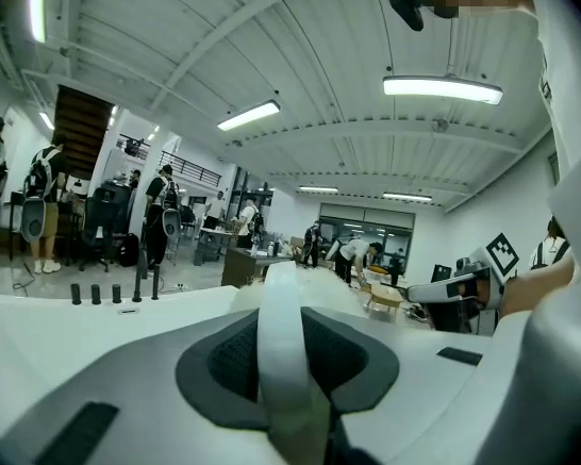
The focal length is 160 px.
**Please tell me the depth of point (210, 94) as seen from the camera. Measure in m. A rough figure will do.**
1.8 m.

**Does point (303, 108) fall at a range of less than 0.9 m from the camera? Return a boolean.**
False

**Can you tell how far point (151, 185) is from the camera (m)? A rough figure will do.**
2.1 m.

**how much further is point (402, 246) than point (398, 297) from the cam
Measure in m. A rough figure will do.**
2.5 m.

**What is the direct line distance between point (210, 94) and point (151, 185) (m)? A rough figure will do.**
1.8 m.

